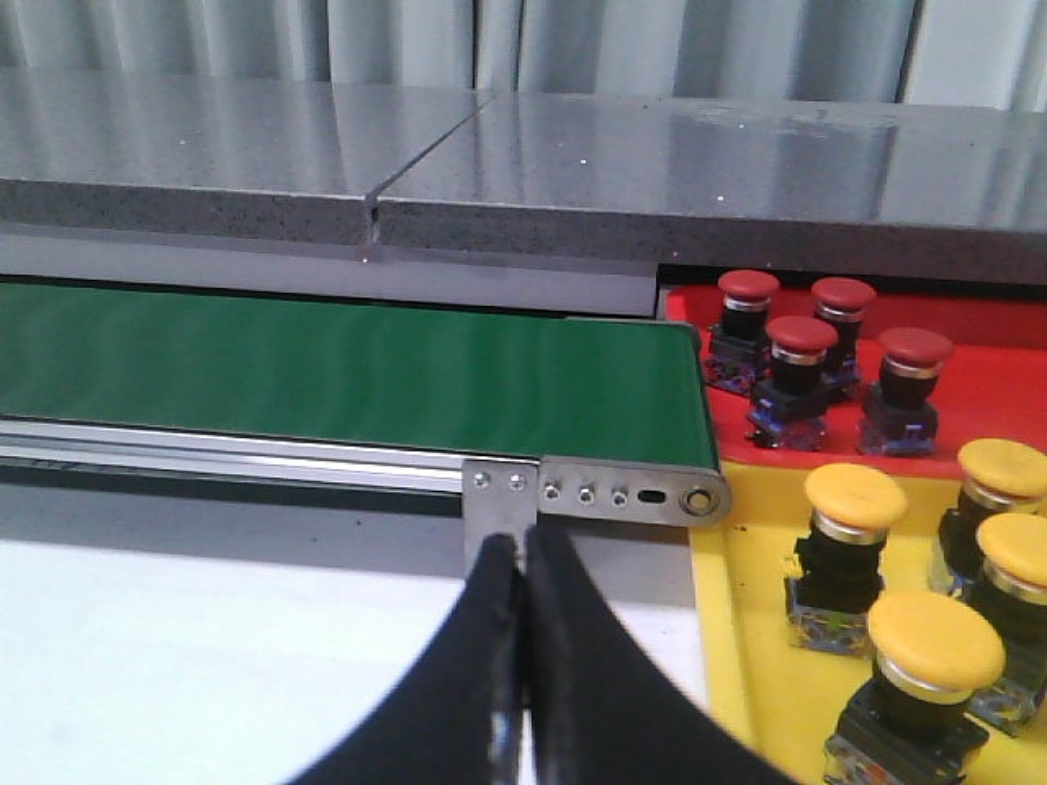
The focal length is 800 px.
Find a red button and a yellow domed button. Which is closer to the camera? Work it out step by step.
Red button: pixel (797, 334), depth ≈ 44.3 cm
Yellow domed button: pixel (853, 494), depth ≈ 31.1 cm
Comparison: 31.1 < 44.3
Closer: yellow domed button
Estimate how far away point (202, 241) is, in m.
0.659
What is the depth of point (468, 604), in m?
0.091
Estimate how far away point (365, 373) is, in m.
0.410
